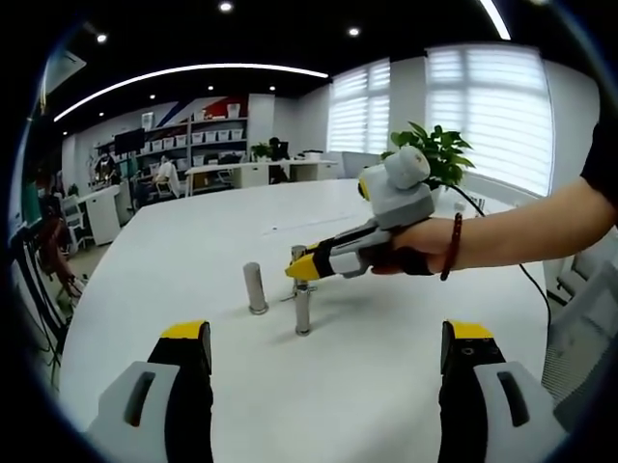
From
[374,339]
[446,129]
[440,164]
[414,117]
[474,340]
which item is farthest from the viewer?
[414,117]

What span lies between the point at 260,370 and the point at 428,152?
0.85 metres

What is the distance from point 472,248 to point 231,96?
19.275ft

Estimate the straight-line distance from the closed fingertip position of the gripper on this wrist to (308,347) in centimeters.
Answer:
10.1

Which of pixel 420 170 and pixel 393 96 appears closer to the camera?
pixel 420 170

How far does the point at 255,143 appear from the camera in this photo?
4.68 meters

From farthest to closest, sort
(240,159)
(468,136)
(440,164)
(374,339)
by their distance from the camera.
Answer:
(240,159)
(468,136)
(440,164)
(374,339)

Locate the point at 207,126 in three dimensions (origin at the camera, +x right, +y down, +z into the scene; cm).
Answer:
(-277.7, -261.3, 387.2)

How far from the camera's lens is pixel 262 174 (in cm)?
274.0

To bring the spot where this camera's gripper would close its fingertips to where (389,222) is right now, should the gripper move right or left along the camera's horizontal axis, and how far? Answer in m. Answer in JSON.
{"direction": "right", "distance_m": 0.062}

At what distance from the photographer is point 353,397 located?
5.45 inches

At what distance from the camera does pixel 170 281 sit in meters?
0.27

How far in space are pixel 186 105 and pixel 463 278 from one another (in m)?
5.98

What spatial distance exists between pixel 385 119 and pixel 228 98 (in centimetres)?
402.5

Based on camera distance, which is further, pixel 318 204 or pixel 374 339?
pixel 318 204

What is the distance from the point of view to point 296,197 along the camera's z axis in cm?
79.7

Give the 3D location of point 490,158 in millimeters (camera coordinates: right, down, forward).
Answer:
(1926, -875, 1633)

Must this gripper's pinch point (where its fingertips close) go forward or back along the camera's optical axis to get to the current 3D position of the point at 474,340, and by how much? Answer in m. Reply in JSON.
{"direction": "back", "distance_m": 0.047}

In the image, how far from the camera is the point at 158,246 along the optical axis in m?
0.37

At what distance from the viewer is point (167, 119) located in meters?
3.40

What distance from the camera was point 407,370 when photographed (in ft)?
0.53

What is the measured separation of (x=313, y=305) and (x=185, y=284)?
0.21 meters

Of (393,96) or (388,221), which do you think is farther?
(393,96)

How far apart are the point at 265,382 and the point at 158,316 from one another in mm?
176

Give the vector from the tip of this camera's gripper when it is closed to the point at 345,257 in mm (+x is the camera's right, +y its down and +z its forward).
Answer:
(20, -36, 90)

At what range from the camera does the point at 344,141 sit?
3.81m

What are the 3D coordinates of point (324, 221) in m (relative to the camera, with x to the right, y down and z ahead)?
(0.008, -0.036, 0.552)
